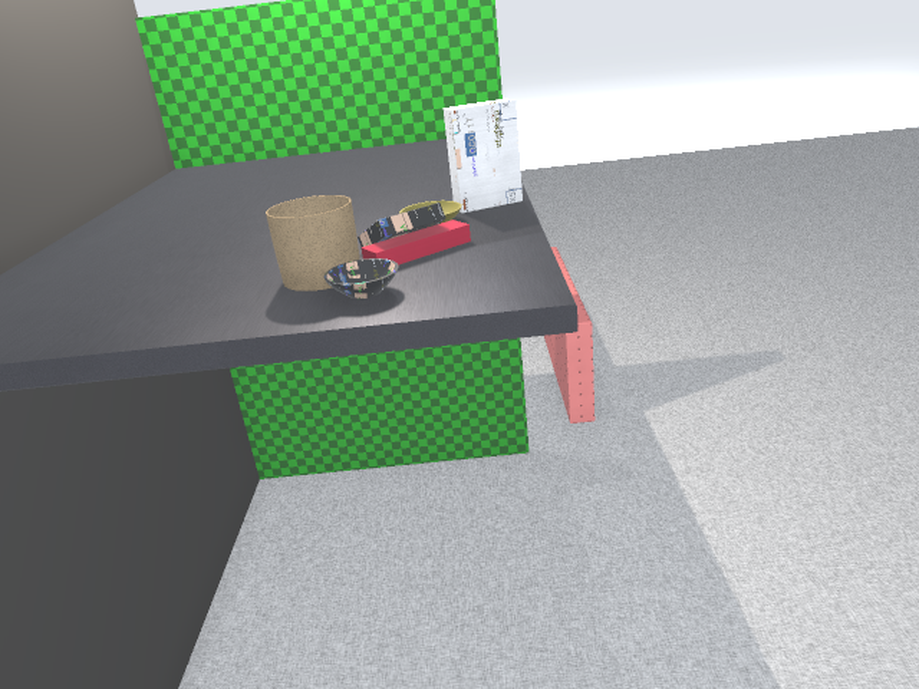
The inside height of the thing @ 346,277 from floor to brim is 0.023 m.
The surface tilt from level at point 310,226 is 90°.
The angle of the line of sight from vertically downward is 65°.
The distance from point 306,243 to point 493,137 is 0.368 m.
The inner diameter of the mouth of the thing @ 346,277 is 0.075 m.
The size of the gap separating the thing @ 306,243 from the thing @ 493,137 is 0.208 m.
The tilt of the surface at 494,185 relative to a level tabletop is 90°.
